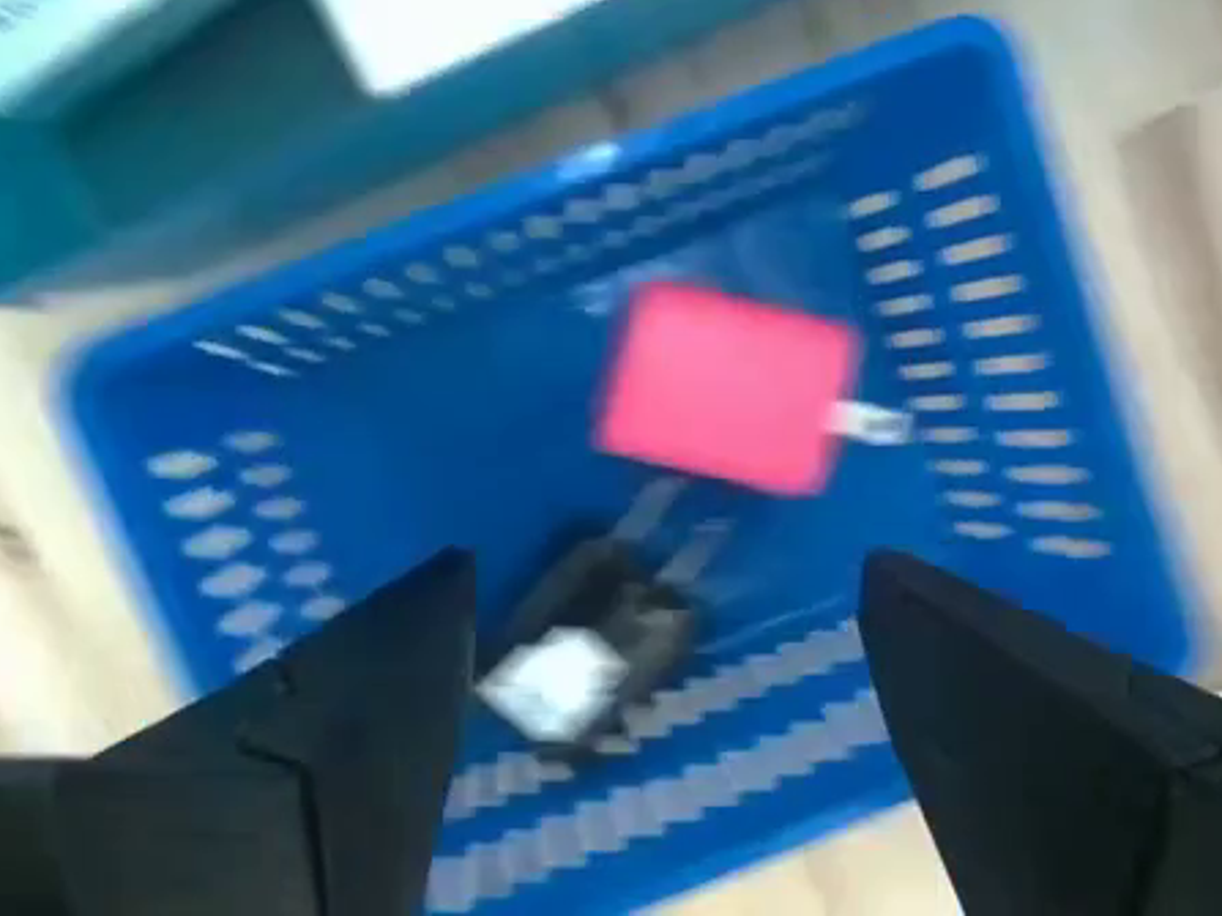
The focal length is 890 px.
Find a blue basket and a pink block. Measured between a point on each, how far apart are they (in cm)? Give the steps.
Blue basket: at (332, 422), depth: about 18.6 cm
Pink block: at (734, 367), depth: about 16.1 cm
Gap in the image plane: about 8.0 cm
Depth gap = 18.6 - 16.1 = 2.5 cm
Distance = sqrt(gap in the image plane^2 + depth gap^2) = sqrt(8.0^2 + 2.5^2) = 8.4 cm
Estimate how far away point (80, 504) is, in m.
0.188
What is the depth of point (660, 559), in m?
0.192
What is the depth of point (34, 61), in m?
0.161
